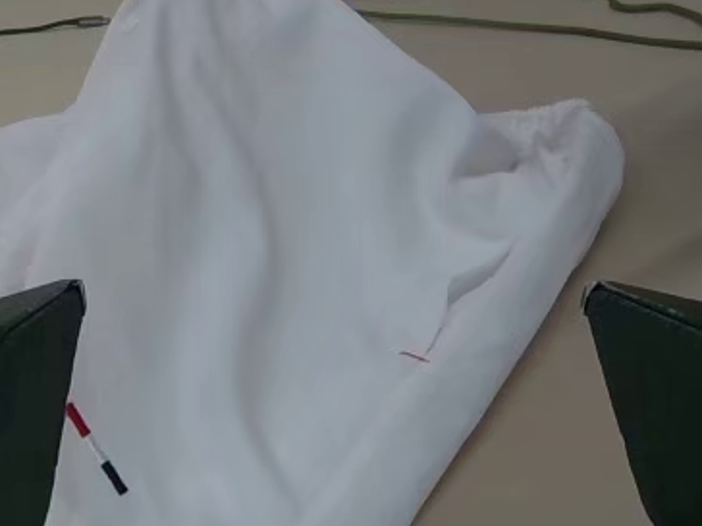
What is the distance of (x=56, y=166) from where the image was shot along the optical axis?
0.966 feet

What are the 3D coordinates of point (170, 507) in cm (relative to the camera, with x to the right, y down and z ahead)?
(-5.7, 7.8, 23.5)

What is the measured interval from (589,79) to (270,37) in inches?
7.57

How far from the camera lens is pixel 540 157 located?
0.352m

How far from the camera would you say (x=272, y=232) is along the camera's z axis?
315 millimetres

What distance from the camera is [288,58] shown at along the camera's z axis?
1.099 ft

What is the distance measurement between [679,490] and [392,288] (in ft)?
0.699

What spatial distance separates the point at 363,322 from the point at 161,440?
0.087 m

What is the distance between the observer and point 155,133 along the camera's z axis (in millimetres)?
299

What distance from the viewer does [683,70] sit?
42.4cm

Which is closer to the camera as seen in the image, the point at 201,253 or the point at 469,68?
the point at 201,253

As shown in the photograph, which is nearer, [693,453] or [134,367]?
[693,453]

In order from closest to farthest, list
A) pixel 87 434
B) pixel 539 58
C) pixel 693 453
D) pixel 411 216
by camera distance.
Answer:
pixel 693 453 < pixel 87 434 < pixel 411 216 < pixel 539 58

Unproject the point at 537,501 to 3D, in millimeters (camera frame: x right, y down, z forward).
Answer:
(55, 72, 235)

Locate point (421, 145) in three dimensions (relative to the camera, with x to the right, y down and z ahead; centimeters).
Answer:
(3.0, -5.2, 33.7)

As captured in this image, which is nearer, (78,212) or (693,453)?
(693,453)

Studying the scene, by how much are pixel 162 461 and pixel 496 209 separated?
0.171m

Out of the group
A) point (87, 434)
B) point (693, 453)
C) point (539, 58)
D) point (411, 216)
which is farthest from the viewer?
point (539, 58)

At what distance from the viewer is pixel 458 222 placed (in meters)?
0.321

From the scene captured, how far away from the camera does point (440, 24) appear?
51.6 centimetres

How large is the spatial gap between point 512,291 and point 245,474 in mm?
122

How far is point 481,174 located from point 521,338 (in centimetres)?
9.3

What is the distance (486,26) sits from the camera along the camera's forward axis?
503 mm
